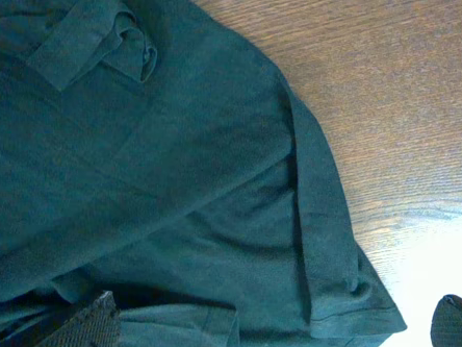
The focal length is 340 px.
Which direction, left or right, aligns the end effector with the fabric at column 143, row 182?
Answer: left
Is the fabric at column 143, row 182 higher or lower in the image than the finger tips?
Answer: higher
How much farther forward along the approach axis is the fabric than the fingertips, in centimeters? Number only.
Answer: 22.2
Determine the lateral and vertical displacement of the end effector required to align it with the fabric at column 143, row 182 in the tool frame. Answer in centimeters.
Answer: left by 12.8 and down by 6.0
